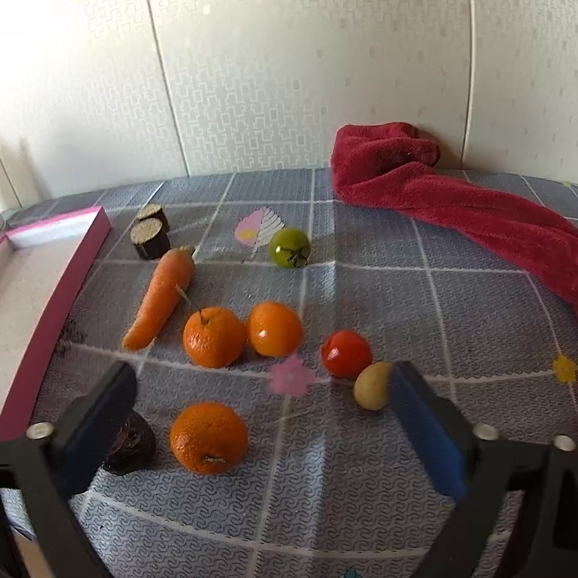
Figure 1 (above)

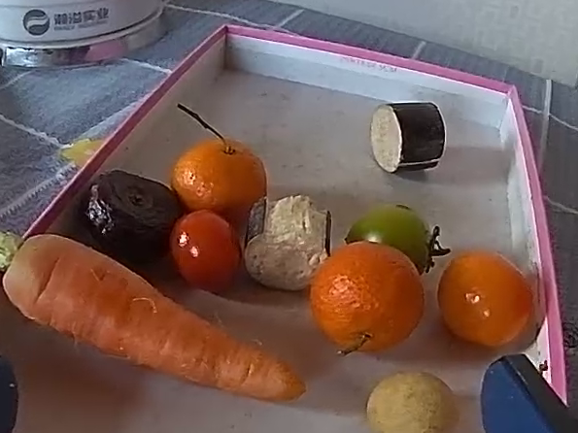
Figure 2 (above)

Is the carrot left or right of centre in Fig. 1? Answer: left
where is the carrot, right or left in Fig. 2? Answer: left
